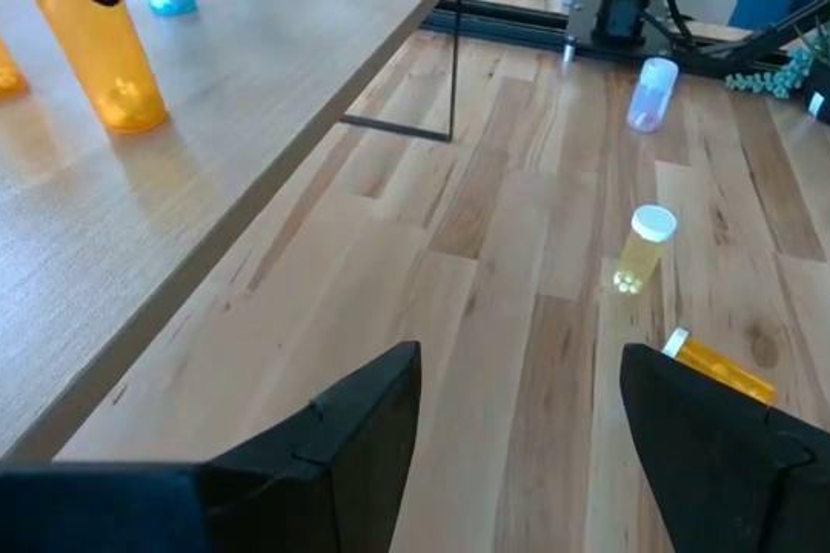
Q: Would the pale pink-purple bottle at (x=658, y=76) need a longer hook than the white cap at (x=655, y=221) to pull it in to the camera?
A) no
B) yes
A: B)
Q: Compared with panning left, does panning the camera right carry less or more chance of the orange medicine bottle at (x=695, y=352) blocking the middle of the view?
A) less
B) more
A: B)
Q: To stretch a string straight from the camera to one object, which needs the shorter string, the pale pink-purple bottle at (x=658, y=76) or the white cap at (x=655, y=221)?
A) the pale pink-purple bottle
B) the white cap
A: B)
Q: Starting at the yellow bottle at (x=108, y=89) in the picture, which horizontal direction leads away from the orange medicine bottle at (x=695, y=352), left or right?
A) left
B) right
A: A)
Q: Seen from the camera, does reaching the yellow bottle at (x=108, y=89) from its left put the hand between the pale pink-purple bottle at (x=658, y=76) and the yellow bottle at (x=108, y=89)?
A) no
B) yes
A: A)
